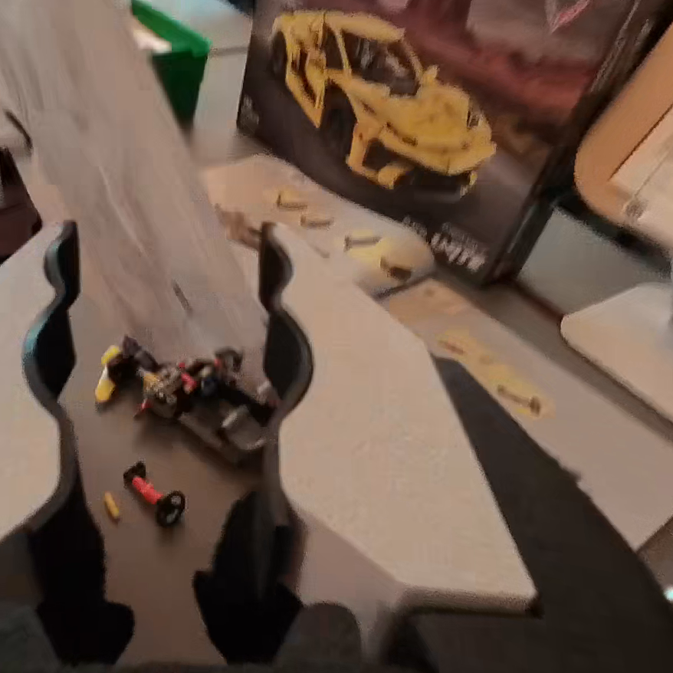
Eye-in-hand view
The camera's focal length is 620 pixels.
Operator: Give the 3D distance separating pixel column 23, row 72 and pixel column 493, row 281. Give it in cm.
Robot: 50.7
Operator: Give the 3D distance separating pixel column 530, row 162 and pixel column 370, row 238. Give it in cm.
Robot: 14.9
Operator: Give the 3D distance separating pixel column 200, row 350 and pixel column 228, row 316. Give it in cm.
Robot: 3.5
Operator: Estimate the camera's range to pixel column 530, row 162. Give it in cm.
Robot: 56.2
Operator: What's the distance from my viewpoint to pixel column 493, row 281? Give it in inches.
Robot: 25.8
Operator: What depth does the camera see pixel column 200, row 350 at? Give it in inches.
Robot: 9.2
